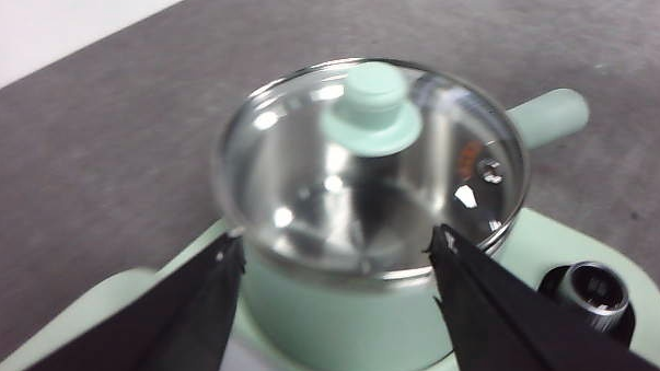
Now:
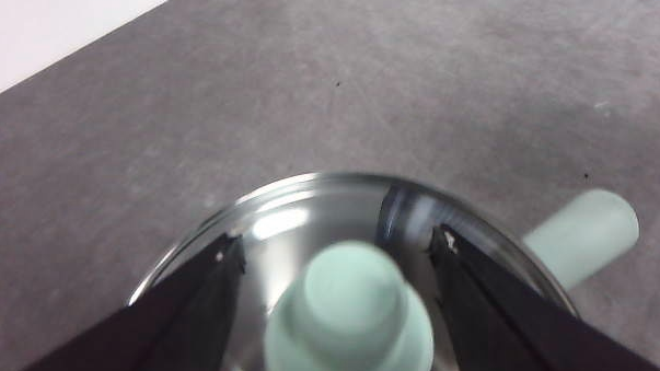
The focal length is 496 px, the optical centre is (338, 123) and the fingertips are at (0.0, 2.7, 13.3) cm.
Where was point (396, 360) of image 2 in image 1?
[399, 126]
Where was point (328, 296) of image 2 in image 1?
[364, 79]
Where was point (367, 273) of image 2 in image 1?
[387, 72]
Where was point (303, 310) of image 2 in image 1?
[349, 87]
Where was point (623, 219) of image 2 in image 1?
[576, 105]
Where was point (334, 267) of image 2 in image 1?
[368, 69]
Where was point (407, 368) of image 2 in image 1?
[405, 130]
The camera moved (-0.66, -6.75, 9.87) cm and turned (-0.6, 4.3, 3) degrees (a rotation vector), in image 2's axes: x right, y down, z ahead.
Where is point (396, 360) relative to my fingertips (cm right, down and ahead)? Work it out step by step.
Match in image 1: (399, 126)
Lens distortion: small
Corrected for the turn = (399, 126) rotated by (0.6, -4.3, -3) degrees = (361, 119)
Parallax in y = 119 - 360 = -241 px
Pixels from centre = 119 - 123 = -4 px
Depth = (focal length · move down - pixels from centre · move ahead) / parallax = (496 · (-6.75) - (-4) · 9.87) / (-241) = (-3348 - (-39.48)) / (-241) = -3308.52 / (-241) = 13.7 cm
Right of the camera = (x - centre x) · depth / focal length = (396 - 338) · 13.7 / 496 = 1.6 cm
Down from the camera = (y - centre y) · depth / focal length = (360 - 123) · 13.7 / 496 = 6.5 cm
From the fingertips = (right, down, depth) - fingertips = (1.6, 6.5, 13.7) - (0.0, 2.7, 13.3) = (1.6, 3.8, 0.4) cm
Between the fingers? no
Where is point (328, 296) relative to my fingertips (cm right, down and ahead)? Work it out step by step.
Match in image 1: (364, 79)
Lens distortion: small
Corrected for the turn = (364, 79) rotated by (0.6, -4.3, -3) degrees = (324, 73)
Parallax in y = 73 - 296 = -223 px
Pixels from centre = 73 - 123 = -50 px
Depth = (focal length · move down - pixels from centre · move ahead) / parallax = (496 · (-6.75) - (-50) · 9.87) / (-223) = (-3348 - (-493.5)) / (-223) = -2854.5 / (-223) = 12.8 cm
Right of the camera = (x - centre x) · depth / focal length = (328 - 338) · 12.8 / 496 = -0.3 cm
Down from the camera = (y - centre y) · depth / focal length = (296 - 123) · 12.8 / 496 = 4.5 cm
From the fingertips = (right, down, depth) - fingertips = (-0.3, 4.5, 12.8) - (0.0, 2.7, 13.3) = (-0.3, 1.8, -0.5) cm
Between the fingers? maybe
